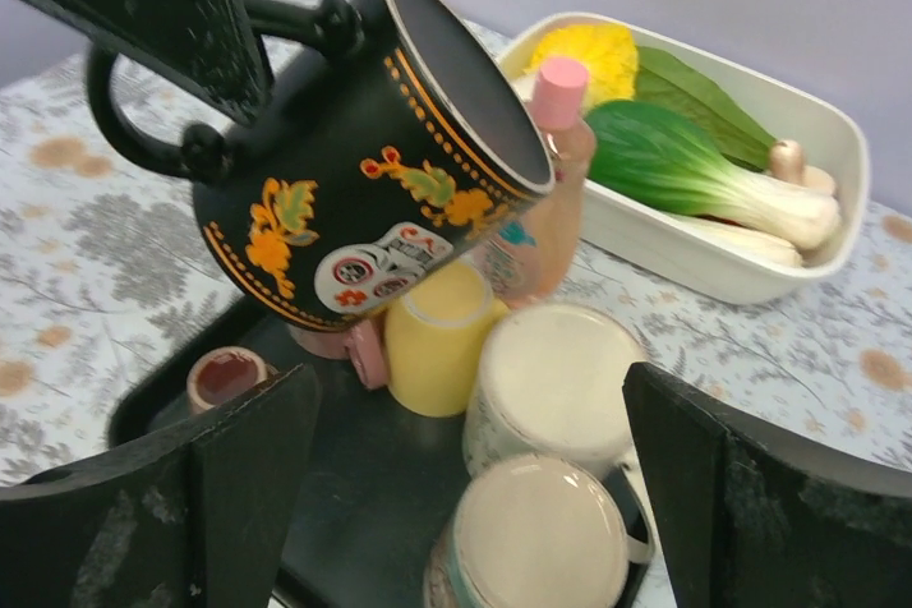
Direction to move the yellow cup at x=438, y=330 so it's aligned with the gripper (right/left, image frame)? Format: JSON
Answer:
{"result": "right"}
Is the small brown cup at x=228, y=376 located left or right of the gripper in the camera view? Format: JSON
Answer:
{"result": "left"}
